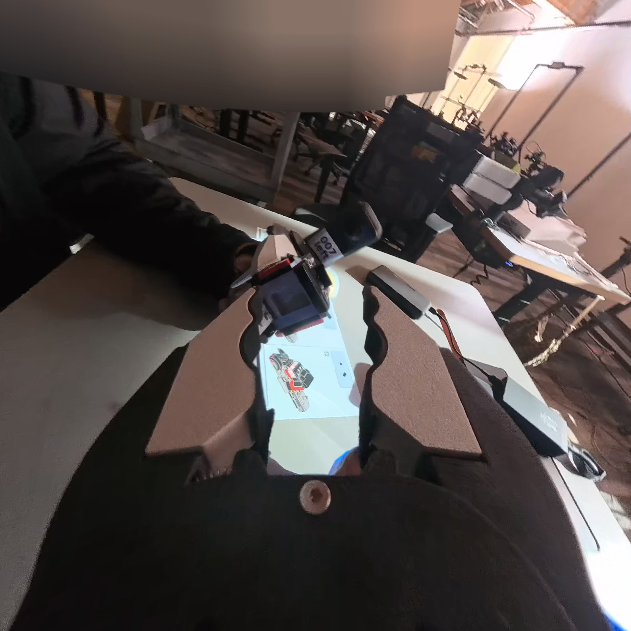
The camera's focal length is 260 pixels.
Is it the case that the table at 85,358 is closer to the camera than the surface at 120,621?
No.

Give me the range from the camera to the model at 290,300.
About 16.6 centimeters.

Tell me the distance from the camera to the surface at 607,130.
The surface at 607,130 sits about 329.8 centimeters away.

